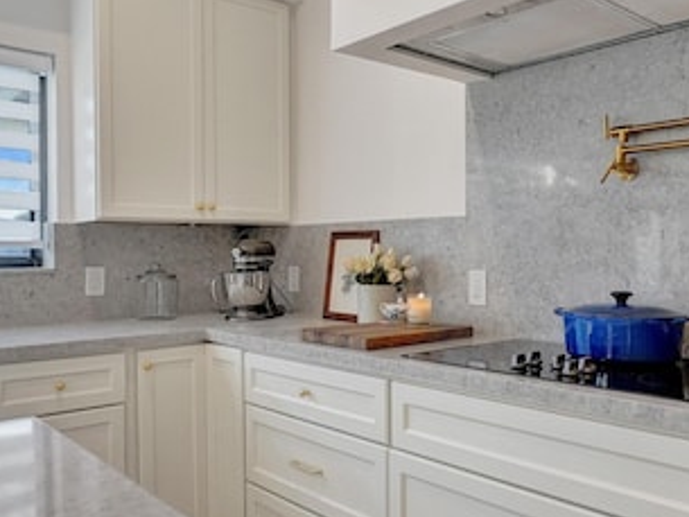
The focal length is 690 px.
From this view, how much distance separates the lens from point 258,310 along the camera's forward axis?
2.90m

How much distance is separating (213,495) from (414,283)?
1.05 meters

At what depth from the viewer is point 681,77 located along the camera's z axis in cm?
176

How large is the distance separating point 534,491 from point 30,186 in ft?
7.49

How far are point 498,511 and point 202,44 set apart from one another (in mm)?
2161

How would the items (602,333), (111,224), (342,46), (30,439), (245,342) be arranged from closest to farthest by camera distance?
1. (30,439)
2. (602,333)
3. (342,46)
4. (245,342)
5. (111,224)

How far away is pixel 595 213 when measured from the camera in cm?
196

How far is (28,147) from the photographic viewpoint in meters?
2.80

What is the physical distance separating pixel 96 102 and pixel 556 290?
1.80 metres

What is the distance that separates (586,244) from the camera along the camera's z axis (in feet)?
6.52

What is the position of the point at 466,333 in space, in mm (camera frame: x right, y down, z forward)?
(399, 241, 2212)

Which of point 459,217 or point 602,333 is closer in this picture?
point 602,333

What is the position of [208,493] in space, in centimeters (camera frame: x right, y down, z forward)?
(-48, 84, 249)

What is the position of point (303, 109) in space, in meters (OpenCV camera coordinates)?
(-0.18, -0.67, 3.11)

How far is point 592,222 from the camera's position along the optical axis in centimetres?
197

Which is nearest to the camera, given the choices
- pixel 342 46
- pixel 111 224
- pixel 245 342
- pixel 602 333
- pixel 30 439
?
pixel 30 439

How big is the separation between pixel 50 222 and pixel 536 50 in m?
1.98

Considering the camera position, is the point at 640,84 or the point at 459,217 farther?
the point at 459,217

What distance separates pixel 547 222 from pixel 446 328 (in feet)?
1.52

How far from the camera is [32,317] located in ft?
8.98

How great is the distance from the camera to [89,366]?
2289 mm

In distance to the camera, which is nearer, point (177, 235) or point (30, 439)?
point (30, 439)

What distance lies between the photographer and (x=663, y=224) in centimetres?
181
